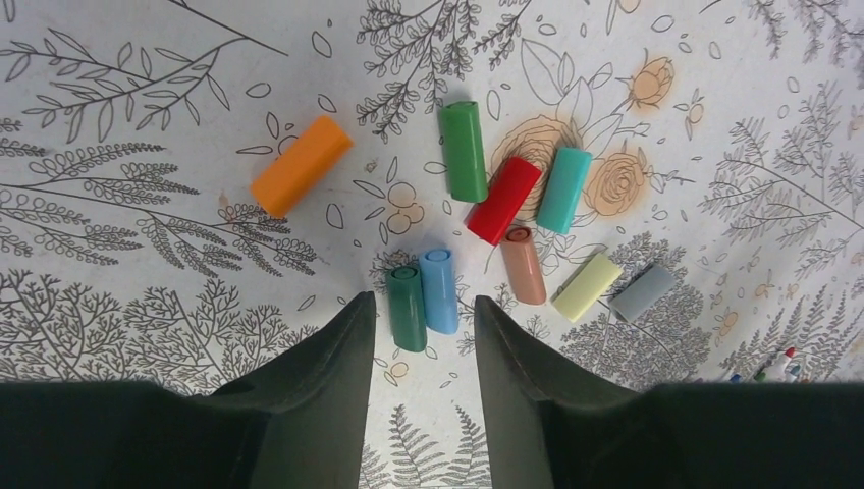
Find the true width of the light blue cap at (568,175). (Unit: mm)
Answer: 12 mm
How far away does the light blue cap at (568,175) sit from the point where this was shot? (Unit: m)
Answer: 0.155 m
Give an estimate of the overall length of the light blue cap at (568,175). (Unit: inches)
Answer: 1.2 in
